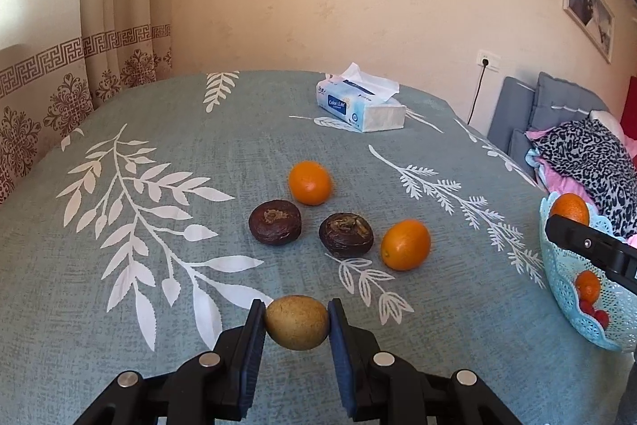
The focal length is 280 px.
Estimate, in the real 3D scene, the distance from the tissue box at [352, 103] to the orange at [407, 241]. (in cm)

Just about 25.7 cm.

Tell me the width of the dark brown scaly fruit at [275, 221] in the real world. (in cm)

Around 3.9 cm across.

